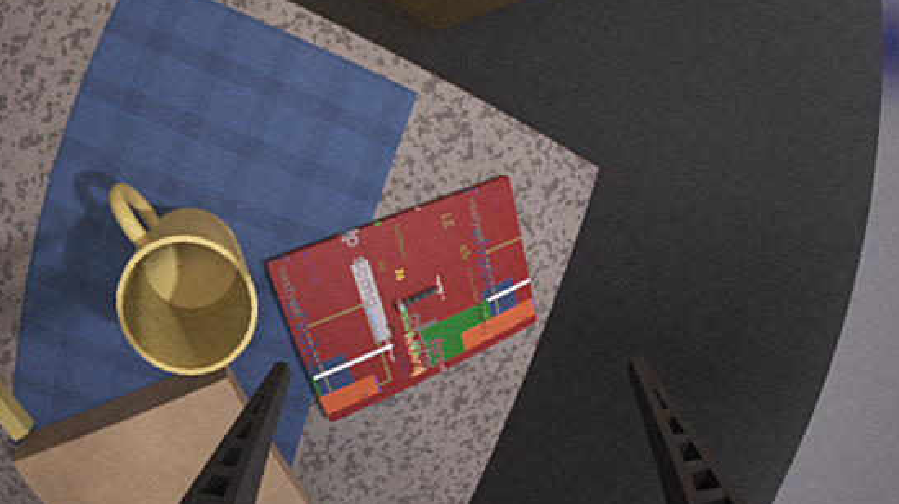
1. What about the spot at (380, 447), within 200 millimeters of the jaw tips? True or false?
false
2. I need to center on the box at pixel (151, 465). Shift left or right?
left
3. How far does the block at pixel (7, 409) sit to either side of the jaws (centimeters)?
33.8 to the left
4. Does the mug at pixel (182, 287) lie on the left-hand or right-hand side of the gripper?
left
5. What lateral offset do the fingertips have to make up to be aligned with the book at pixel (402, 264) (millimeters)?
43 to the left
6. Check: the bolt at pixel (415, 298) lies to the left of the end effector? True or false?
true
